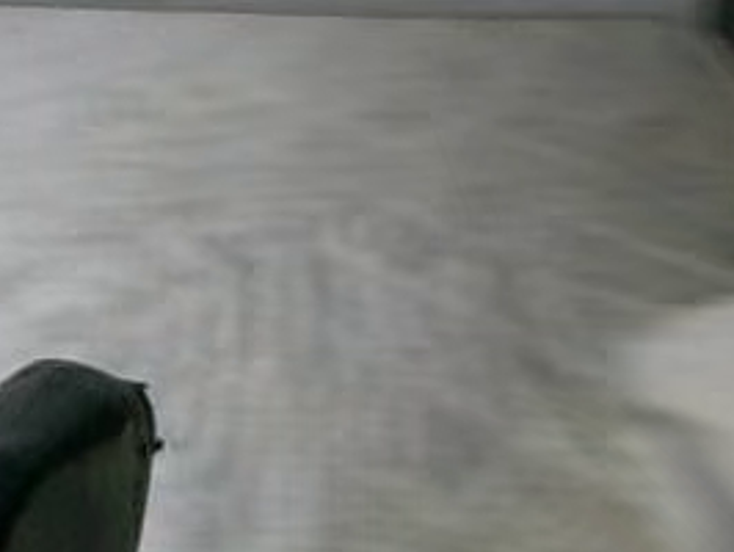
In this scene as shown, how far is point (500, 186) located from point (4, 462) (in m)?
0.961

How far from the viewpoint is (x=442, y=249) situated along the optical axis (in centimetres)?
92.7

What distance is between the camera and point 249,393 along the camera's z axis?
0.766 m

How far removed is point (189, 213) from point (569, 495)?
43.9 centimetres

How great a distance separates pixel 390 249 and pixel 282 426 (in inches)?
9.24

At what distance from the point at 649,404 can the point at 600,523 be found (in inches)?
3.40

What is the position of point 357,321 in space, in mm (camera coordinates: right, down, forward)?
(-6, 35, 841)

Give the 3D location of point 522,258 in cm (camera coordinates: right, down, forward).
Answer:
(12.9, -1.4, 92.1)

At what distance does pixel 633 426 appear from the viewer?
0.650 metres

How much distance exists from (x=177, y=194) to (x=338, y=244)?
16.2 centimetres

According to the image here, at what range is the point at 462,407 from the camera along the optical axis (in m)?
0.758

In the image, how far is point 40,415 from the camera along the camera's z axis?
8.5 centimetres

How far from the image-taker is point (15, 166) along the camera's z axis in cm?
103.6

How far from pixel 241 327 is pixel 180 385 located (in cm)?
7.7

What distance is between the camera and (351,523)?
2.183 ft

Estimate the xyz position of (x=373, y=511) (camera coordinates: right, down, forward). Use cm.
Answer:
(0.5, 14.2, 67.2)

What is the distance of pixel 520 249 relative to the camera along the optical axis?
92.9 cm

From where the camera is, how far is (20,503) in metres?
0.074
